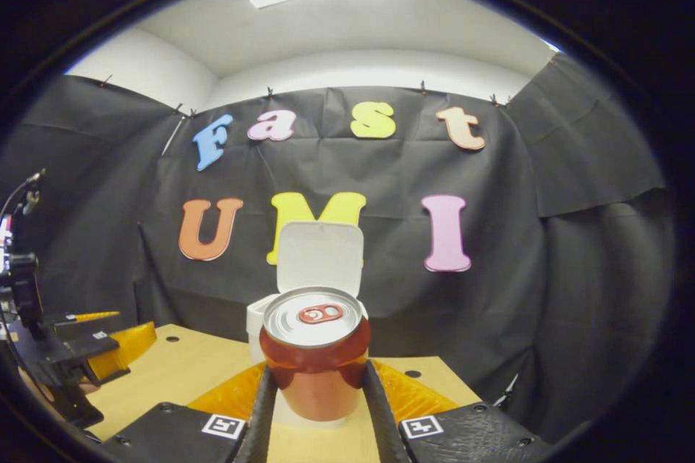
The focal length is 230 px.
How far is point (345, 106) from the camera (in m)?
0.847
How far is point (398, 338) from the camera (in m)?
0.770
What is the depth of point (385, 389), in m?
0.097
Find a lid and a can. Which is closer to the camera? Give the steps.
Lid: pixel (318, 244), depth ≈ 52.1 cm
Can: pixel (315, 332), depth ≈ 10.4 cm
Compare the depths: 10.4 < 52.1
Closer: can
